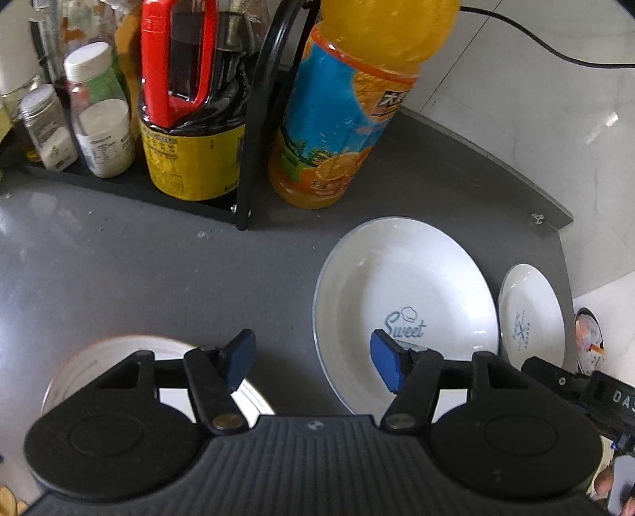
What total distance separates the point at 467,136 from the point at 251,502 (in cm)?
46.2

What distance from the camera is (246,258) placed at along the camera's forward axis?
26.0 centimetres

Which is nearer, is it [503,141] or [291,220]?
[291,220]

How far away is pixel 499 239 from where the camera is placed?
379 mm

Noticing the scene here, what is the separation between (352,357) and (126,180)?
0.890 feet

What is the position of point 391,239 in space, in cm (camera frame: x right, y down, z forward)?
(7.6, -2.5, 28.2)

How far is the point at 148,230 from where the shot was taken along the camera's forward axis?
0.24 m

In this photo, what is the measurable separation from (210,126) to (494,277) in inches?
14.72

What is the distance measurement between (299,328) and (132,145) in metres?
0.24

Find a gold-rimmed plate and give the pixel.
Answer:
(119, 357)

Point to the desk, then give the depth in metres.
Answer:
(131, 274), 0.223 metres

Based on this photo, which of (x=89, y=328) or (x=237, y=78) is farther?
(x=89, y=328)

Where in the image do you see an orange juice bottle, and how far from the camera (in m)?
(341, 111), 0.176 m

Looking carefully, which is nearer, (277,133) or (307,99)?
(307,99)

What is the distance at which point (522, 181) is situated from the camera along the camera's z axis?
0.39m

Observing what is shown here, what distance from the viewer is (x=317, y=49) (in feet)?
0.48

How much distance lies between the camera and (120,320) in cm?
20.7

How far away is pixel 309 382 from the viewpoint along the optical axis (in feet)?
0.77

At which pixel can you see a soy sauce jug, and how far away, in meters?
[187,103], 0.159 meters

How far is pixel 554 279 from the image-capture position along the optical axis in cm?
40.3

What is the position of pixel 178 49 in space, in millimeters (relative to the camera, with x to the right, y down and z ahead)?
(-79, -125, 124)
